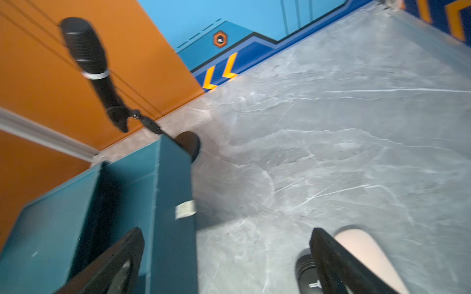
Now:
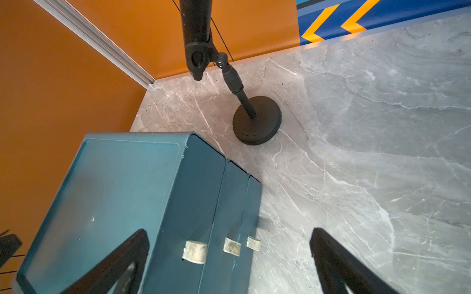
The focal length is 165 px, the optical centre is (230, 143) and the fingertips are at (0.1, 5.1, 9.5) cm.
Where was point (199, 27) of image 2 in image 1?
[108, 98]
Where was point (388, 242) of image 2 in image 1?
[270, 188]
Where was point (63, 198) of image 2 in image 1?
[7, 254]
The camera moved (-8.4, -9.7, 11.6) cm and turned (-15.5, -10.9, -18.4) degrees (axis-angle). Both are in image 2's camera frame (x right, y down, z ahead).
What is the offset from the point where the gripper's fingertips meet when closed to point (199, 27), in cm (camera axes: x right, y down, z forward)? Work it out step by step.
In image 1: (108, 98)
Lens distortion: small
Corrected for the turn = (108, 98) rotated by (15.5, 10.9, 18.4) degrees = (165, 19)
Shift in x = 165 - 199 = -34 px
Pixels from centre = 165 - 230 = -65 px
Depth = (focal length · move right - pixels from centre · move ahead) / shift = (165 · (-8.4) - (-65) · 11.6) / (-34) = (-1386 - (-754)) / (-34) = -632 / (-34) = 18.6 cm
Right of the camera ≈ -3.5 cm
Down from the camera ≈ -12.1 cm
From the fingertips = (right, down, depth) - fingertips = (-3.5, -12.1, 18.6) - (0.1, 5.1, 9.5) = (-3.6, -17.2, 9.1) cm
Between the fingers? no
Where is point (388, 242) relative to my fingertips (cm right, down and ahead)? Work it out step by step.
In image 1: (270, 188)
Lens distortion: small
Corrected for the turn = (270, 188) rotated by (15.5, 10.9, 18.4) degrees = (292, 160)
Shift in x = 292 - 388 = -96 px
Pixels from centre = 292 - 230 = 62 px
Depth = (focal length · move right - pixels from centre · move ahead) / shift = (165 · (-8.4) - 62 · 11.6) / (-96) = (-1386 - 719.2) / (-96) = -2105.2 / (-96) = 21.9 cm
Right of the camera ≈ 21.0 cm
Down from the camera ≈ 12.2 cm
From the fingertips = (right, down, depth) - fingertips = (21.0, 12.2, 21.9) - (0.1, 5.1, 9.5) = (20.9, 7.1, 12.4) cm
Between the fingers? no
